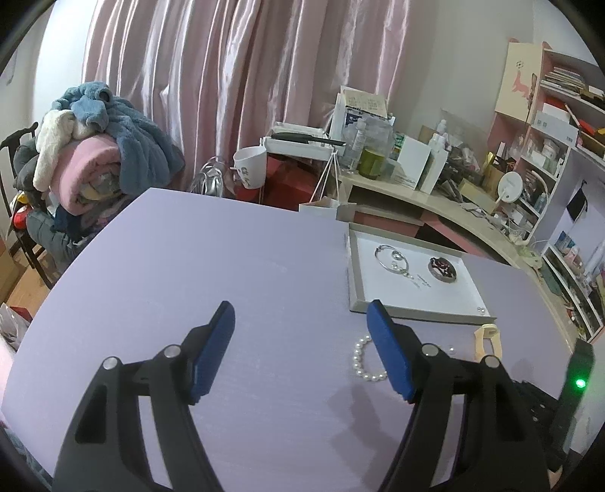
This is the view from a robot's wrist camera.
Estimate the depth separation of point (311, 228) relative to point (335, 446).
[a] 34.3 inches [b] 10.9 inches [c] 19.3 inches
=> b
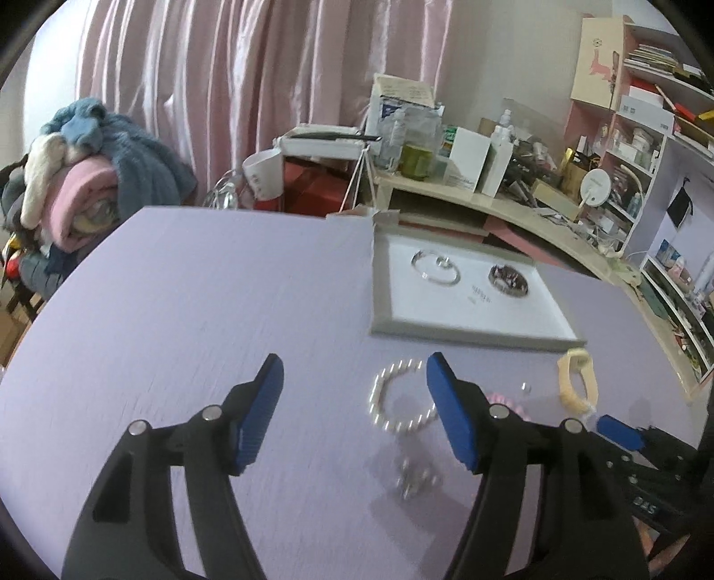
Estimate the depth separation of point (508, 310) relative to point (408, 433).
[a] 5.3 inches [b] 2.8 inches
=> a
